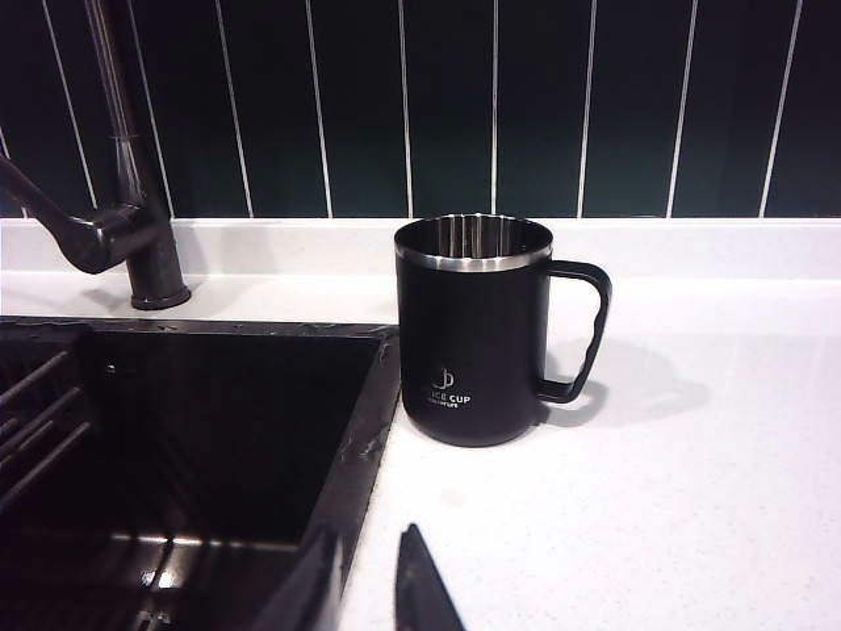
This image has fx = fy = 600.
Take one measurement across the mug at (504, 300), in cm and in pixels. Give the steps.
Physical span ~ 12.6 cm
Edge pixels: (500, 216), (511, 438)
Span in pixels = sqrt((511 - 500)**2 + (438 - 216)**2) = 222 px
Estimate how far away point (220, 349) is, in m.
0.460
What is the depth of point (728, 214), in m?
0.528
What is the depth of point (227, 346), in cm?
45.9
